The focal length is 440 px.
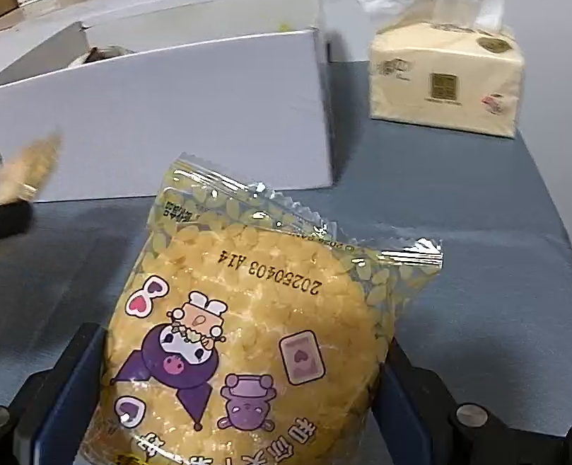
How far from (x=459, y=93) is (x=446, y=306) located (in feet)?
0.63

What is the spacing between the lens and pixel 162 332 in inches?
3.58

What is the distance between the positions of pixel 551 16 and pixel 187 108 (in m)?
0.44

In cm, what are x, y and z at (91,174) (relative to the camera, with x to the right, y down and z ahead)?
(-15.8, -4.7, 32.8)

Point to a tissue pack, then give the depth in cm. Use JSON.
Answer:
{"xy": [446, 88], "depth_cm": 33.3}

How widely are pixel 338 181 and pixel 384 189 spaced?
3.5cm

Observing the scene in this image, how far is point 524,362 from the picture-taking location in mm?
198

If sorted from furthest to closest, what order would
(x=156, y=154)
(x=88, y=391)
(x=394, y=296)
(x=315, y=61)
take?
(x=156, y=154) → (x=315, y=61) → (x=394, y=296) → (x=88, y=391)

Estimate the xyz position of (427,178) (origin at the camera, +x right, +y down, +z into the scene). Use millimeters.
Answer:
(107, -40, 315)

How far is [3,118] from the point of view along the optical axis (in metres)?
0.29

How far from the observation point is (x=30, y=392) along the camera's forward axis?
0.226ft

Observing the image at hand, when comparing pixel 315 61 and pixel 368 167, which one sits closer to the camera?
pixel 315 61

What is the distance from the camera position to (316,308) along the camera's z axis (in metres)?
0.10

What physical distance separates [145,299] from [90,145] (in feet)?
0.84

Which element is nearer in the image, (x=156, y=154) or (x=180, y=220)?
(x=180, y=220)

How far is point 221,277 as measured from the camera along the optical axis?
98 mm

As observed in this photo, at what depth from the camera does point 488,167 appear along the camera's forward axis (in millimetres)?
316

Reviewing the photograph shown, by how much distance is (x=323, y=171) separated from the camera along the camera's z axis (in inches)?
12.15

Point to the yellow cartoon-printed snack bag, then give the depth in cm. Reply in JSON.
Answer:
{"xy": [244, 364], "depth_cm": 8.7}
